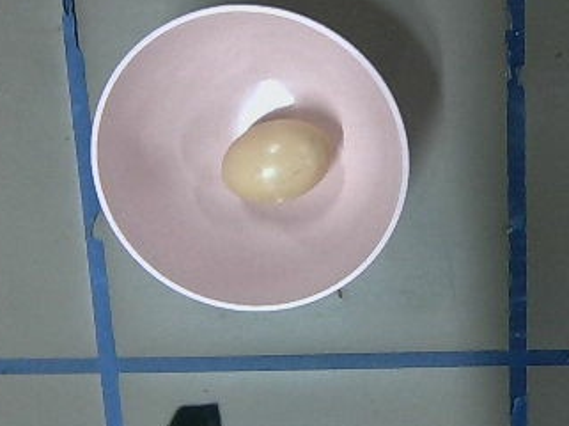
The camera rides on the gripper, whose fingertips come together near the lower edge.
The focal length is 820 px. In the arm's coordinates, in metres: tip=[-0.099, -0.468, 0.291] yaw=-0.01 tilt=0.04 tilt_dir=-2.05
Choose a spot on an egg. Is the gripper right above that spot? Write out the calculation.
Egg: pixel (282, 157)
Spot straight below the gripper: (438, 154)
Error right in the image ≈ -0.080 m
Error up in the image ≈ 0.007 m
Image right, in the arm's axes = (cos(yaw), sin(yaw)) = (cos(-0.01), sin(-0.01)) = (1.000, -0.010)
Image up, in the arm's axes = (-sin(yaw), cos(yaw)) = (0.010, 1.000)
Move = error right * image right + error up * image up = -0.080 * (1.000, -0.010) + 0.007 * (0.010, 1.000) = (-0.080, 0.008) m
New position = tip + move = (-0.099, -0.468) + (-0.080, 0.008) = (-0.179, -0.460) m
Distance to move = sqrt((-0.080)^2 + 0.008^2) = 0.080 m
Lined up (within 0.02 m)? 0.080 >= 0.02, so no
